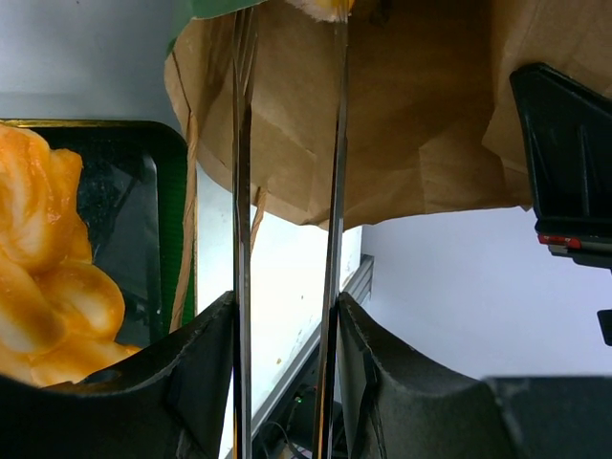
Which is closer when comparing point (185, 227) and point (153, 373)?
point (153, 373)

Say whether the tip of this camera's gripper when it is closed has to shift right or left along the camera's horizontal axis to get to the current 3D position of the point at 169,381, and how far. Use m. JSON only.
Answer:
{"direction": "left", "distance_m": 0.018}

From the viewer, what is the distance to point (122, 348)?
167 millimetres

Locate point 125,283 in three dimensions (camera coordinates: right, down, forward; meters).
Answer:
(-0.103, 0.028, 0.204)

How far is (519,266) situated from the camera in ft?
1.788

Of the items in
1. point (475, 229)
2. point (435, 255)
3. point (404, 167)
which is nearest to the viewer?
point (404, 167)

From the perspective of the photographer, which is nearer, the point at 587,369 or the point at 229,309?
the point at 229,309

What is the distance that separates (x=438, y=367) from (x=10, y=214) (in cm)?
13.4

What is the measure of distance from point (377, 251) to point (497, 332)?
0.237 metres

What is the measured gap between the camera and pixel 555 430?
32mm

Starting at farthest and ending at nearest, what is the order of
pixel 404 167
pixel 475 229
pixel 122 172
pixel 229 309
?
pixel 475 229 → pixel 404 167 → pixel 122 172 → pixel 229 309

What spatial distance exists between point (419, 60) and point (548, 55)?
124 mm

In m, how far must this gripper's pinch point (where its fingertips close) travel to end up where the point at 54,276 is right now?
0.088

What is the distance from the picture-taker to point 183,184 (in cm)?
20.4

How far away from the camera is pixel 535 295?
551 mm

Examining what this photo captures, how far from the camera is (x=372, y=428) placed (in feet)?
0.231

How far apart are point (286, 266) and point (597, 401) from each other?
13.86 inches

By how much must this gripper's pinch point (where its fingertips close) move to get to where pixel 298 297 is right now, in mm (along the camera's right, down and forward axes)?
(-7, 50, 280)

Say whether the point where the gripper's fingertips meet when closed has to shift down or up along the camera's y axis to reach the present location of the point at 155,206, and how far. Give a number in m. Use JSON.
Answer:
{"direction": "up", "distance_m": 0.039}

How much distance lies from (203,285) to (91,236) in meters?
0.101

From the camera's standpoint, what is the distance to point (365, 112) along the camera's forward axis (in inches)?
10.93

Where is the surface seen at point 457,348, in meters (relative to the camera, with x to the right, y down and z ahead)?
(0.261, 0.208, 0.664)

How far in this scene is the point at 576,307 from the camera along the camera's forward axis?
529 millimetres

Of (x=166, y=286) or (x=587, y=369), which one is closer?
(x=166, y=286)

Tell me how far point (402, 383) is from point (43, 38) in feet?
0.581

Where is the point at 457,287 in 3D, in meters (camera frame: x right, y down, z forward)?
(0.239, 0.090, 0.610)

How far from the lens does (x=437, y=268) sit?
0.613 meters
